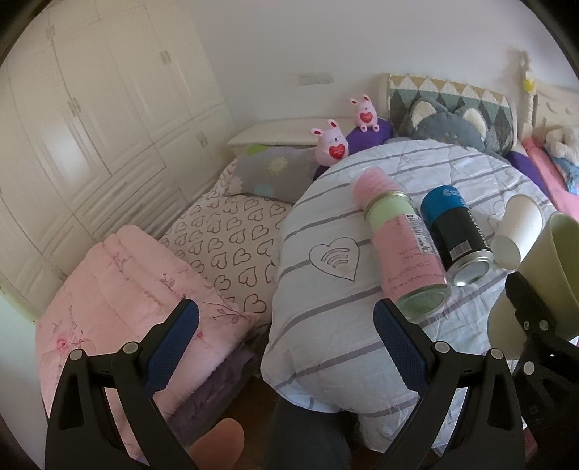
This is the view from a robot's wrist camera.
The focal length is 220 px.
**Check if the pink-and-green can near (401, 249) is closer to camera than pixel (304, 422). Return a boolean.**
True

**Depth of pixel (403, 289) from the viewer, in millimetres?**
163 mm

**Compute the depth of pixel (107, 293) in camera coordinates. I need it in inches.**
23.9 in

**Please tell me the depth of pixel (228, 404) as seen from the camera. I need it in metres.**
0.641 m

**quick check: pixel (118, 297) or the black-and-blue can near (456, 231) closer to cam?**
The black-and-blue can near (456, 231)

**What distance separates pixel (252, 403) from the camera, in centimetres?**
70.4 cm

